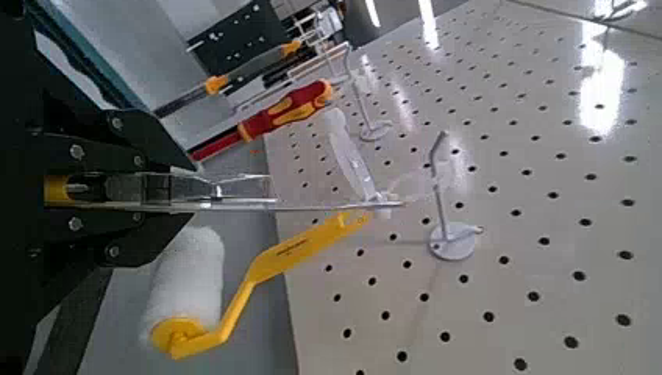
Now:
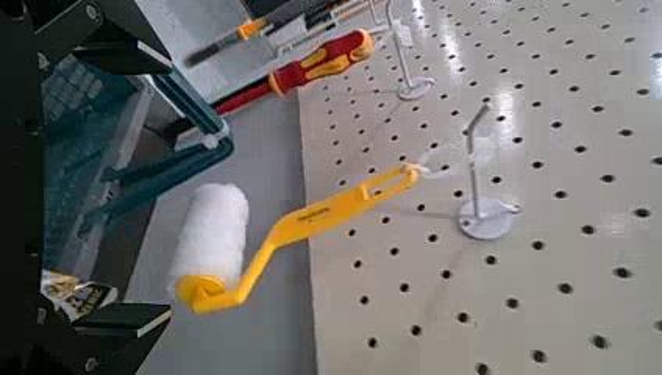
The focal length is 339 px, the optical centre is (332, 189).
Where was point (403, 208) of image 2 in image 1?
[376, 239]
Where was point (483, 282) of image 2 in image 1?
[459, 300]
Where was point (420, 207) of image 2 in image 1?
[392, 236]
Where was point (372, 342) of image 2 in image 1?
[359, 373]
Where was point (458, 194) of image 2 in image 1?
[426, 221]
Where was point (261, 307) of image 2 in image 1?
[239, 357]
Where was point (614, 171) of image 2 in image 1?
[556, 188]
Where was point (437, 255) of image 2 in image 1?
[413, 280]
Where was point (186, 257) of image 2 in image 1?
[163, 301]
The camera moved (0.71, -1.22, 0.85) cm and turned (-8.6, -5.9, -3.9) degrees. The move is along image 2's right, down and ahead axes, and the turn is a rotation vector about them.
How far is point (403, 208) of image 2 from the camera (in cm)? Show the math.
Same point in image 1: (376, 239)
Lens distortion: small
Corrected for the turn = (376, 239) rotated by (8.6, 5.9, 3.9) degrees = (410, 192)
Disparity in y = 192 − 208 = -16 px
Pixels from centre = 192 − 189 = 3 px
Depth = (focal length × move down − pixels from centre × move ahead) ÷ disparity = (339 × (-1.22) − 3 × 0.85) ÷ (-16) = (-413.58 − 2.55) ÷ (-16) = -416.13 ÷ (-16) = 26.0 cm
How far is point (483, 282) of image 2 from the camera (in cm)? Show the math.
Same point in image 1: (459, 300)
Lens distortion: small
Corrected for the turn = (459, 300) rotated by (8.6, 5.9, 3.9) degrees = (488, 259)
Disparity in y = 259 − 282 = -23 px
Pixels from centre = 259 − 189 = 70 px
Depth = (focal length × move down − pixels from centre × move ahead) ÷ disparity = (339 × (-1.22) − 70 × 0.85) ÷ (-23) = (-413.58 − 59.5) ÷ (-23) = -473.08 ÷ (-23) = 20.6 cm
